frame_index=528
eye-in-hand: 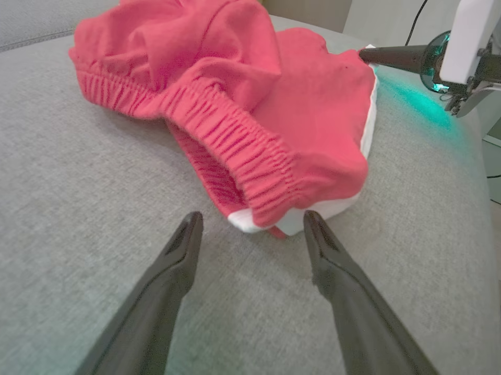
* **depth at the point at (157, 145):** 0.143 metres
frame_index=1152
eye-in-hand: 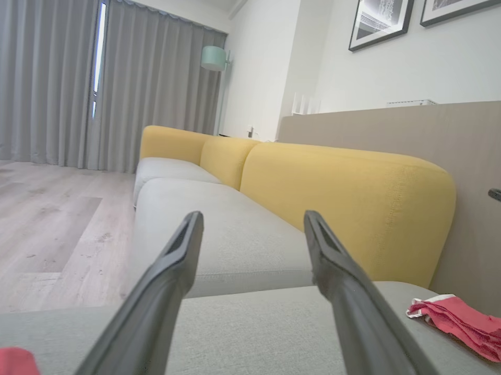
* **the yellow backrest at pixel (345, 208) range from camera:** 0.821 metres
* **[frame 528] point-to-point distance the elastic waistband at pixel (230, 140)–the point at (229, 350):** 0.076 metres
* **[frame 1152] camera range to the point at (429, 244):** 0.751 metres
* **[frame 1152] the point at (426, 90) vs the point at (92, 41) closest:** The point at (426, 90)
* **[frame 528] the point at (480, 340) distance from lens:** 0.112 metres
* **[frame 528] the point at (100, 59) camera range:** 0.129 metres
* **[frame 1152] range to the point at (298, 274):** 0.647 metres
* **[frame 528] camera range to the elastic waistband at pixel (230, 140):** 0.101 metres
